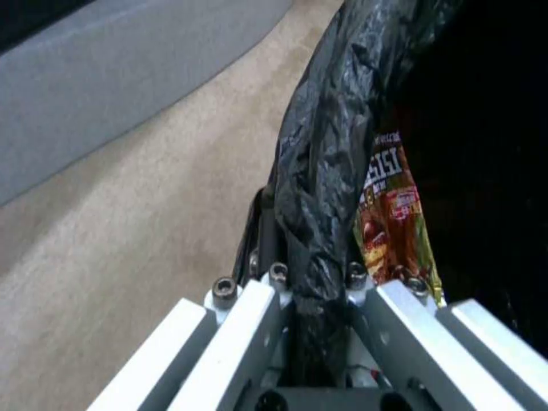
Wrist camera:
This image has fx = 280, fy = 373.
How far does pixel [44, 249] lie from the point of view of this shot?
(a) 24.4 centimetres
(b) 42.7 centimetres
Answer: (b) 42.7 centimetres
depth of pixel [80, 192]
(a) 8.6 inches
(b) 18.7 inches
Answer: (b) 18.7 inches
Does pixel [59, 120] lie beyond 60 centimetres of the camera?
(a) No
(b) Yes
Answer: (a) No
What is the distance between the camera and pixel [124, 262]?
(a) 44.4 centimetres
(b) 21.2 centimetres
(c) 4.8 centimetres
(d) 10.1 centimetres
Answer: (a) 44.4 centimetres
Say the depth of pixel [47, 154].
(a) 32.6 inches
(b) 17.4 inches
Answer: (b) 17.4 inches
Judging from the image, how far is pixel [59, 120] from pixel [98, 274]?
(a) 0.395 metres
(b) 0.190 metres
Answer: (b) 0.190 metres
